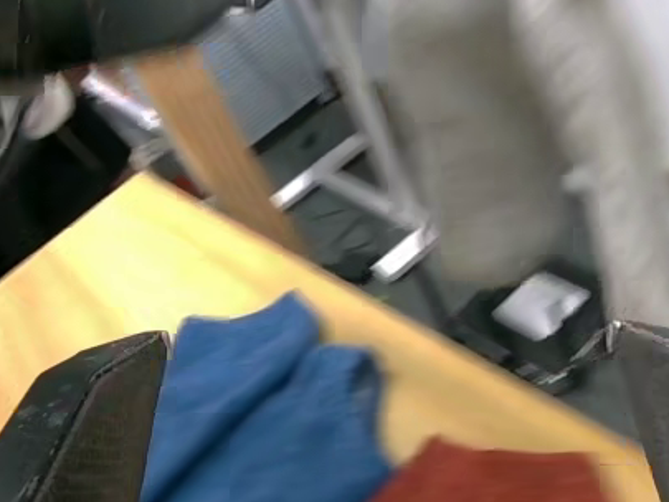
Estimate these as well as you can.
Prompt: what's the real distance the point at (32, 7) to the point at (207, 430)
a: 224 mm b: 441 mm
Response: a: 224 mm

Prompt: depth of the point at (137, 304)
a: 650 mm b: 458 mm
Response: b: 458 mm

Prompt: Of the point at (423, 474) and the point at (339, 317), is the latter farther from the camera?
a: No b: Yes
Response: b: Yes

